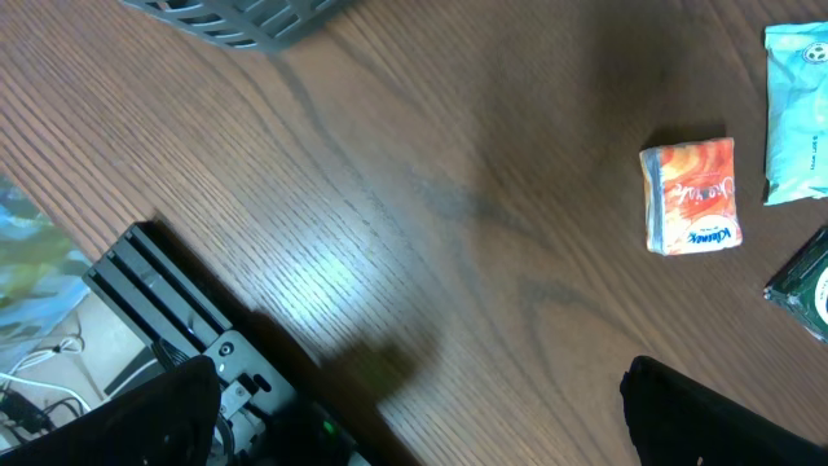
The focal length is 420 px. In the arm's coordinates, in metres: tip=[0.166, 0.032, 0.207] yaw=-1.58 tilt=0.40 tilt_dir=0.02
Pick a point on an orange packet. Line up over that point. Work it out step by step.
Orange packet: pixel (688, 168)
Where the gripper would land: (420, 263)
Gap right in the image ≈ 0.173 m
Gap up in the image ≈ 0.068 m
Image right, in the arm's axes = (cos(yaw), sin(yaw)) = (cos(-1.58), sin(-1.58)) = (-0.009, -1.000)
Image up, in the arm's axes = (-sin(yaw), cos(yaw)) = (1.000, -0.009)
Move = gap right × image right + gap up × image up = 0.173 × (-0.009, -1.000) + 0.068 × (1.000, -0.009) = (0.066, -0.174) m
New position = tip + move = (0.166, 0.032) + (0.066, -0.174) = (0.232, -0.142) m
Distance to move = √(0.066² + (-0.174)²) = 0.186 m
Lined up before the move (within 0.02 m)? 0.186 ≥ 0.02, so no
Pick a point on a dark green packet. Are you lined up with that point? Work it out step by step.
Dark green packet: pixel (797, 285)
Where the gripper would land: (420, 263)
Gap right in the image ≈ 0.261 m
Gap up in the image ≈ -0.011 m
Image right, in the arm's axes = (cos(yaw), sin(yaw)) = (cos(-1.58), sin(-1.58)) = (-0.009, -1.000)
Image up, in the arm's axes = (-sin(yaw), cos(yaw)) = (1.000, -0.009)
Move = gap right × image right + gap up × image up = 0.261 × (-0.009, -1.000) + (-0.011) × (1.000, -0.009) = (-0.013, -0.261) m
New position = tip + move = (0.166, 0.032) + (-0.013, -0.261) = (0.153, -0.229) m
Distance to move = √((-0.013)² + (-0.261)²) = 0.261 m
Lined up (within 0.02 m)? 0.261 ≥ 0.02, so no
